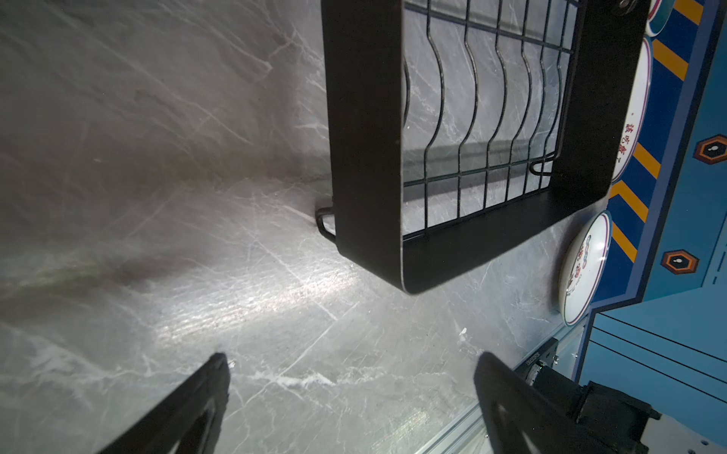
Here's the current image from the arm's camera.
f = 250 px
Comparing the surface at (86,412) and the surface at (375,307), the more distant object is the surface at (375,307).
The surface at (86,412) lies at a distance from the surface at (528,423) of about 175 mm.
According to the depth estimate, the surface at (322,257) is 164 mm from the camera.
